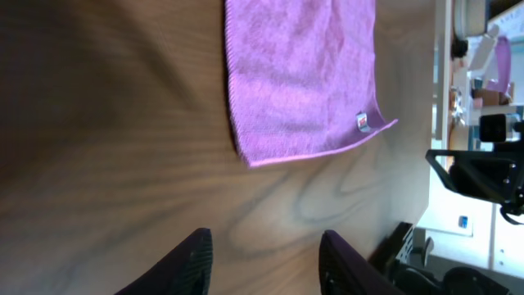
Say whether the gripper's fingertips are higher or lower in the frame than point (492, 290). higher
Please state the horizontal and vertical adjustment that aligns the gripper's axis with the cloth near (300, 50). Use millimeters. right 35 / up 44
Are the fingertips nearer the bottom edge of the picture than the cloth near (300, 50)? yes
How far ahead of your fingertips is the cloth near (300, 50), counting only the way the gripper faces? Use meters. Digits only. 0.199
